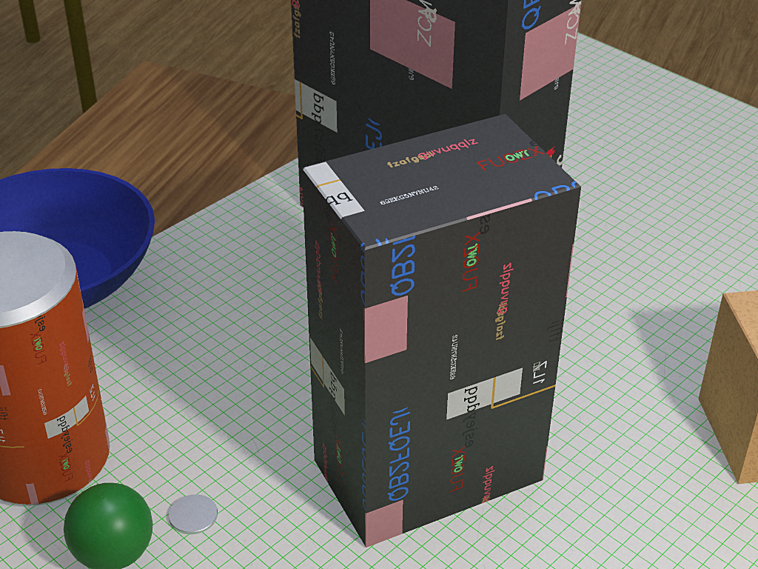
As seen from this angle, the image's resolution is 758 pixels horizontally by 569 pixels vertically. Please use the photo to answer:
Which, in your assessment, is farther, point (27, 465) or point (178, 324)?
point (178, 324)

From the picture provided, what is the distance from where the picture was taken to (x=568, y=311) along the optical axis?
0.719 meters

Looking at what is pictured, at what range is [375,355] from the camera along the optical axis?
512 mm

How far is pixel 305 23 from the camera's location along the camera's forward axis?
27.79 inches

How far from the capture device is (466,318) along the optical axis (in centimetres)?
52.3

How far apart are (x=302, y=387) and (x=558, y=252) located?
7.83 inches

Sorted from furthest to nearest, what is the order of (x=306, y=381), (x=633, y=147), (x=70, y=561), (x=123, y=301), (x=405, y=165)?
(x=633, y=147), (x=123, y=301), (x=306, y=381), (x=70, y=561), (x=405, y=165)

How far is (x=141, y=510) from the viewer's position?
1.852 ft

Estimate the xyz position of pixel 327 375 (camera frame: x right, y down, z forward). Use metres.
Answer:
(-0.023, 0.041, 0.567)

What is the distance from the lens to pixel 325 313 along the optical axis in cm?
54.3

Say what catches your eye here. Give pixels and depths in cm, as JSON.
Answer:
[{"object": "bowl", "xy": [83, 222], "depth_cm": 76.3}, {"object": "ball", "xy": [108, 526], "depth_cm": 55.3}]

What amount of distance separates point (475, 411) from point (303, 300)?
7.51 inches

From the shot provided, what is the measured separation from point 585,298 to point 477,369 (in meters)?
0.200

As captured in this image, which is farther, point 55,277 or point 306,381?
point 306,381

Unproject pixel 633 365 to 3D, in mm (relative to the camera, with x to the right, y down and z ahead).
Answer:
(139, 44, 685)

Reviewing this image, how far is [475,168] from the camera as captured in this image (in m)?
0.516

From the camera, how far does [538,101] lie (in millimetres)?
650

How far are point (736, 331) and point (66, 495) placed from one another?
1.090 feet
